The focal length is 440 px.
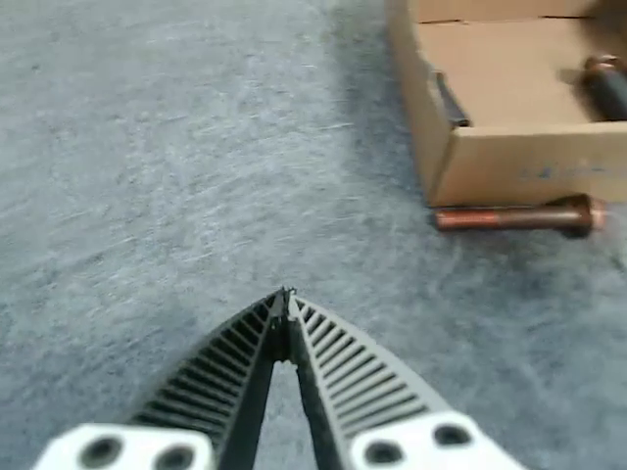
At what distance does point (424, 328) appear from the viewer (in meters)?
0.188

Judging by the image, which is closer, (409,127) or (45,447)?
(45,447)

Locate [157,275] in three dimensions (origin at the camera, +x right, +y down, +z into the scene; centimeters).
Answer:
(-7.2, 1.9, 20.3)

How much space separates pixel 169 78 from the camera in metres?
0.274

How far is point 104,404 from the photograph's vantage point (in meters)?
0.174

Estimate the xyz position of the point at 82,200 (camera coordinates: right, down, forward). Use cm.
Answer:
(-11.8, -1.8, 22.6)

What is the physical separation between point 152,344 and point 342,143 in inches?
5.50

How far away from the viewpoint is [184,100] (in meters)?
0.263

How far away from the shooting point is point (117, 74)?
276mm

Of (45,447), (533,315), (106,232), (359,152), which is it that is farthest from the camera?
(359,152)

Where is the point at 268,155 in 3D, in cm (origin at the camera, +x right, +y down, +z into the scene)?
(-2.4, -4.3, 24.0)

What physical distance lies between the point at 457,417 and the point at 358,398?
1.9 cm

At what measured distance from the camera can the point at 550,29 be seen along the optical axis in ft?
0.937

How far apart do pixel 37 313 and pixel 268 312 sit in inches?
5.18

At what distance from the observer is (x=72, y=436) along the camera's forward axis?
7.2 centimetres

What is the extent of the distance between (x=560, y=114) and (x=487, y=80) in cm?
4.5

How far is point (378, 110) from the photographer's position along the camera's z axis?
25.6 centimetres

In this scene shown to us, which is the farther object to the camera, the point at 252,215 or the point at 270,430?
the point at 252,215

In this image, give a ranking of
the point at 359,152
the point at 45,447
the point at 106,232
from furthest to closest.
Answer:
1. the point at 359,152
2. the point at 106,232
3. the point at 45,447

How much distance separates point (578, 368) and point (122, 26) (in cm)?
33.0

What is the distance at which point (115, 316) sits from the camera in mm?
193

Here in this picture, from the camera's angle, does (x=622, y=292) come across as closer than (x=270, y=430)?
No

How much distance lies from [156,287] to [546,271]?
17.6 cm
